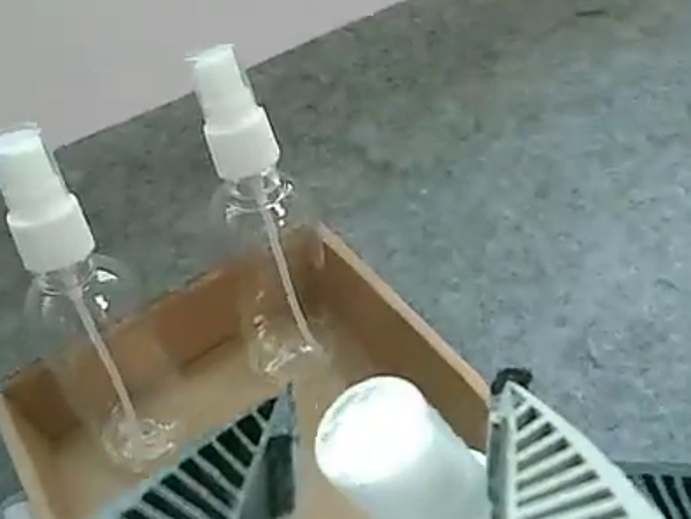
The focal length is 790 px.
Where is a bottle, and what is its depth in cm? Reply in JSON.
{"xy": [81, 291], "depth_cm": 26.2}
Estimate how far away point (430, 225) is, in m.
0.399
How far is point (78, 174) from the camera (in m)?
0.459
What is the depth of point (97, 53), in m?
0.454
